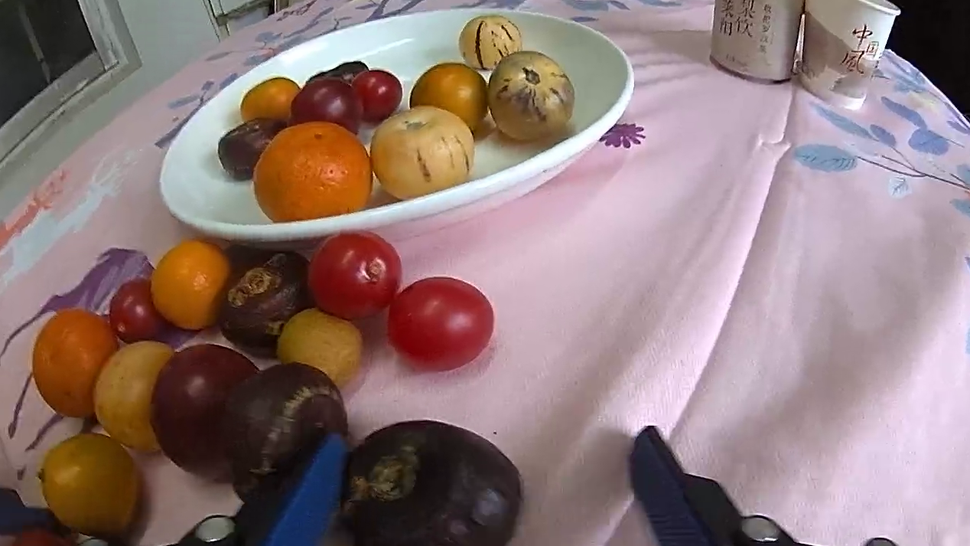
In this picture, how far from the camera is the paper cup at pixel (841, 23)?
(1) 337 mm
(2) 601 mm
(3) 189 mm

3

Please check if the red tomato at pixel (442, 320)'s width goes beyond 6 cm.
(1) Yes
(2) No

2

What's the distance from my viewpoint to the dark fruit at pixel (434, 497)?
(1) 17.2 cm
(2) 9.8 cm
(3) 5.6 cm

2

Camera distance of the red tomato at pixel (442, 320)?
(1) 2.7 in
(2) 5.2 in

2

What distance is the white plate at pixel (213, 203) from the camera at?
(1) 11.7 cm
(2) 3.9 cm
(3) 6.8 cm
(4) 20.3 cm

4

